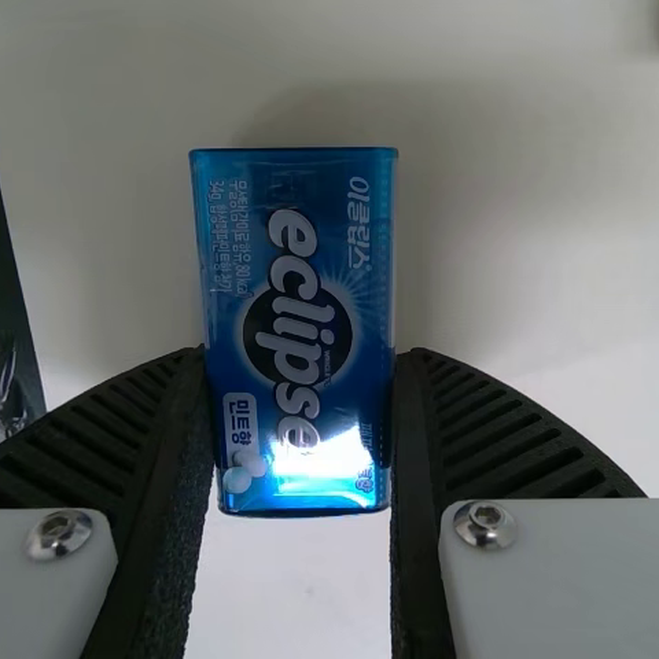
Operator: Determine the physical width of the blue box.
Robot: Looks like 1.4 in.
